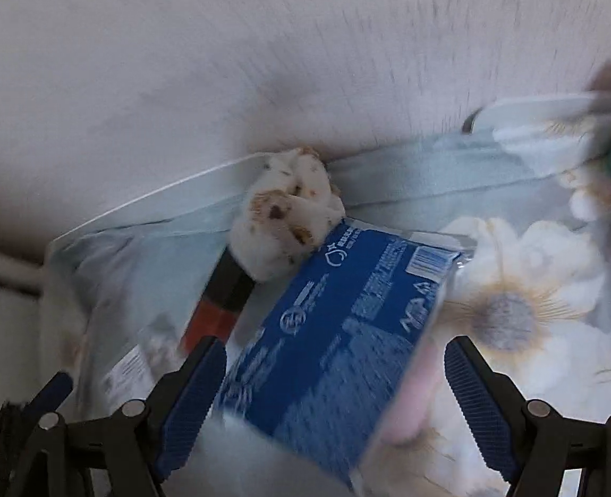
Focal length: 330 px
depth from camera for the blue pack @ [333, 344]
Give it in cm. Reply in plain English. -> Around 11.0 centimetres.
Depth to the point at [204, 404], please. Give it in cm. Reply in plain English. -> I'd estimate 9.0 centimetres.
Compute the depth of the point at [242, 474] in camera coordinates. Give it in cm. Reply in plain English. -> Somewhere near 15.7 centimetres.
Looking at this photo, what's the depth of the point at [473, 364] in cm? Reply in plain English. -> The depth is 8.6 centimetres.
Need to know the nearer one: the point at [106, 301] or the point at [563, 146]. Reply in plain English. -> Pretty sure it's the point at [563, 146].
